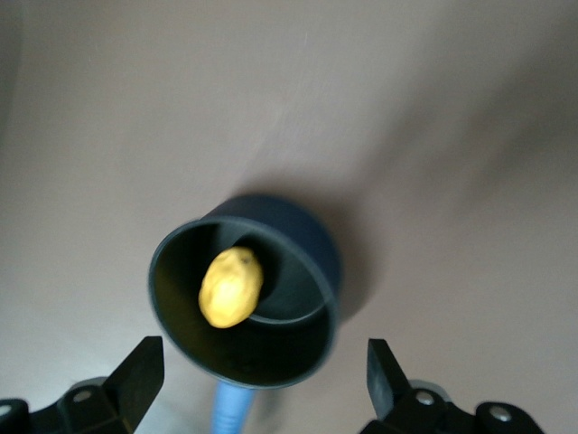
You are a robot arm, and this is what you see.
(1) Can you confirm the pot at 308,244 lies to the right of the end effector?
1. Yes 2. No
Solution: 1. Yes
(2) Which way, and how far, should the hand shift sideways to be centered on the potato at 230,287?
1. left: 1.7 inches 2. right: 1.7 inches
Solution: 1. left: 1.7 inches
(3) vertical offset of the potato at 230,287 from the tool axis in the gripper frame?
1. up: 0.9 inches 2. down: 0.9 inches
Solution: 2. down: 0.9 inches
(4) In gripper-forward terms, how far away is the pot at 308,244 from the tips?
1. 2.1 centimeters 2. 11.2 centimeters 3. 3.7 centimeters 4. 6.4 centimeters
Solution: 2. 11.2 centimeters
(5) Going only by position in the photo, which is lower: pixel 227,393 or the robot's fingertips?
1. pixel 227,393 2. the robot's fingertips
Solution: 1. pixel 227,393
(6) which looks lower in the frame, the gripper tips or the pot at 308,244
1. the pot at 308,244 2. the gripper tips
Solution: 2. the gripper tips
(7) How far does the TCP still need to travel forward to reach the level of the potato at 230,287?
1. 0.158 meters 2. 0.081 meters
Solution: 1. 0.158 meters
